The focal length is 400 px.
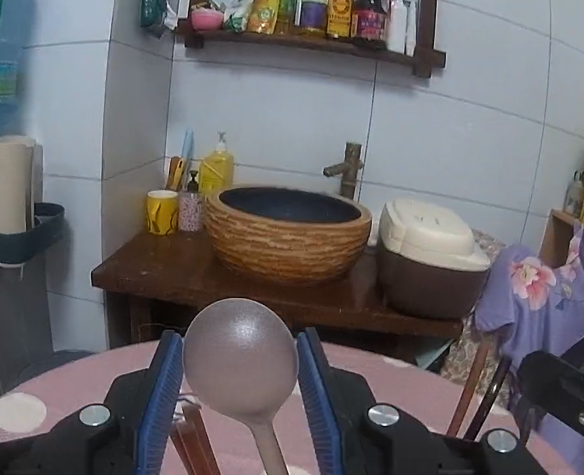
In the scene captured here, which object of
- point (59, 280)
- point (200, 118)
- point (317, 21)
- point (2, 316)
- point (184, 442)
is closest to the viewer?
point (184, 442)

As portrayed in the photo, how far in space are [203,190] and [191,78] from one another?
34.0cm

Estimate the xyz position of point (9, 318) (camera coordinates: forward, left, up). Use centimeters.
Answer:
(70.0, 60.5, -18.0)

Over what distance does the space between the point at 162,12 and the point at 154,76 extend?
0.208m

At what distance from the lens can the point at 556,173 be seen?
113.8 cm

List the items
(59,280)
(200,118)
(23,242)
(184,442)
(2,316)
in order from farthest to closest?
1. (200,118)
2. (59,280)
3. (2,316)
4. (23,242)
5. (184,442)

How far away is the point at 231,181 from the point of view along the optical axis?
1.140 metres

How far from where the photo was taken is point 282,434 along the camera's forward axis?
0.440 m

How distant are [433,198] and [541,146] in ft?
1.437

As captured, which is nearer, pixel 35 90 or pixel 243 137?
pixel 35 90

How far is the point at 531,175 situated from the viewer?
1.146 meters

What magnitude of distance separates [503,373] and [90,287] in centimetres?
87.9

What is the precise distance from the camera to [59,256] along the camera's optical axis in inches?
32.70

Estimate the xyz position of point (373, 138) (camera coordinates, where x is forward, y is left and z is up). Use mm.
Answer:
(1133, -242, 285)

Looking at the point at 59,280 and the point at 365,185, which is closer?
the point at 59,280

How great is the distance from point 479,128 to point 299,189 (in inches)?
23.52

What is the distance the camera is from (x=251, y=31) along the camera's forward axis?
963mm

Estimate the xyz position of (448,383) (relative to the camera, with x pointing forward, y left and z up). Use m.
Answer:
(0.572, -0.253, -0.227)

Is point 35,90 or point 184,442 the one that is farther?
point 35,90

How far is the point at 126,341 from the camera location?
944mm

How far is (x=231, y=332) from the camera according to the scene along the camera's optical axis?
12.4cm

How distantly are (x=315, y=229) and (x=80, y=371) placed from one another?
48.8 cm

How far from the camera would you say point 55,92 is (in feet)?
2.347
